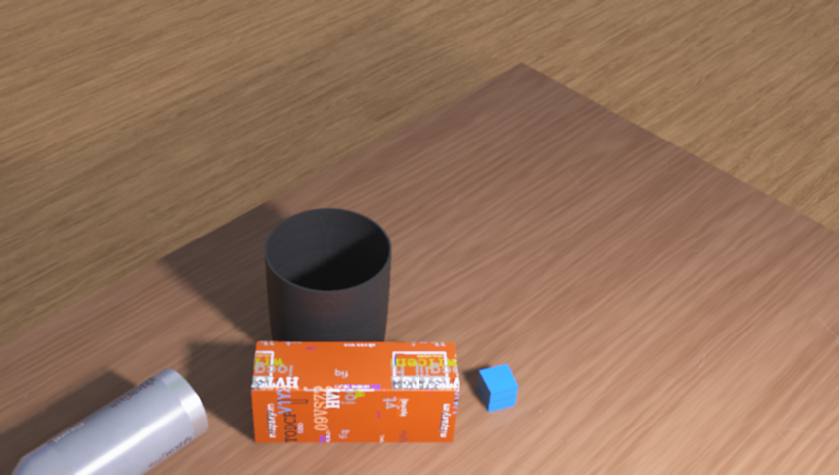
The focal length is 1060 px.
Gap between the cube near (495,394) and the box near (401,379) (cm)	2.8
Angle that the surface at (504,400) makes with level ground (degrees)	90
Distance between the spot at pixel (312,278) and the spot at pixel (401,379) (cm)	19.5
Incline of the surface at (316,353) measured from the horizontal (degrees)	0
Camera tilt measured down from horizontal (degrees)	41
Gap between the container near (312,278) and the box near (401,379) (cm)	1.6
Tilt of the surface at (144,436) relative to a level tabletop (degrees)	49
